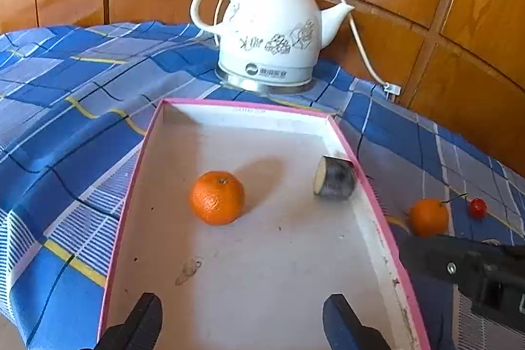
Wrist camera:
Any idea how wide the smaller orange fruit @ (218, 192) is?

0.04 m.

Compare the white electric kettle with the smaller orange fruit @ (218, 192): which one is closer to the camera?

The smaller orange fruit.

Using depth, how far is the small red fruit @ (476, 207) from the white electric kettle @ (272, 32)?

0.34 m.

